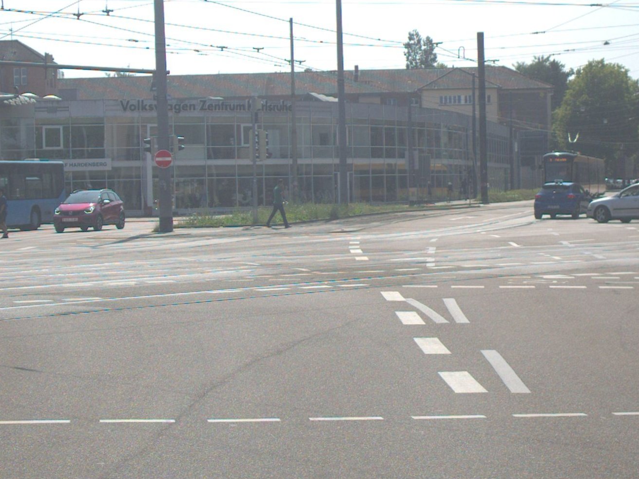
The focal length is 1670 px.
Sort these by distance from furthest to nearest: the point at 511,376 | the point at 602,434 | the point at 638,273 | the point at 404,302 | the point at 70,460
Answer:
1. the point at 638,273
2. the point at 404,302
3. the point at 511,376
4. the point at 602,434
5. the point at 70,460

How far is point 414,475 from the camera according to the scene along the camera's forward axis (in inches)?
362

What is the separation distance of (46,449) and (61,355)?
5.49m

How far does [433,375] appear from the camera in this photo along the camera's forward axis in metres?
14.2

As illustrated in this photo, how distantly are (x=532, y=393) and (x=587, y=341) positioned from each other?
4196mm

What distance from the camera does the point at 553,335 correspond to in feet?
57.0

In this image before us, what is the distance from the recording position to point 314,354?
51.5 ft

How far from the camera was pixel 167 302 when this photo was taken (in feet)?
70.0

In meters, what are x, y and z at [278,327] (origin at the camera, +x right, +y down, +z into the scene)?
(-0.45, 0.95, 18.12)

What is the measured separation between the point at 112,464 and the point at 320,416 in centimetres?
241

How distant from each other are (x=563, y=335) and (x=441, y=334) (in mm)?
1262

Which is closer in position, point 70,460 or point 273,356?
point 70,460

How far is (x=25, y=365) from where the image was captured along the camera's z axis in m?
14.5

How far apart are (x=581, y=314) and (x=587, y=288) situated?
12.5ft

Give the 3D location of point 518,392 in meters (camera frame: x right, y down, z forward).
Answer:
(1.53, 1.18, 12.94)

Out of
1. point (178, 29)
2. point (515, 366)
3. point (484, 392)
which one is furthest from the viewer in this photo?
point (178, 29)

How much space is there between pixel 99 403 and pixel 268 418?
141 cm

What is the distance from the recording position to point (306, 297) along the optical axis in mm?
21998

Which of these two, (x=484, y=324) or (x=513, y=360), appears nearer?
(x=513, y=360)

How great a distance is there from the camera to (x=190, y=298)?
21.9 m

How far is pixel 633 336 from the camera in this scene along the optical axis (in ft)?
57.4

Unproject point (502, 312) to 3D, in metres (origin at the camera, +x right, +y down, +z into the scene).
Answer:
(2.16, 0.86, 19.82)

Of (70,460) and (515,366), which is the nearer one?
(70,460)
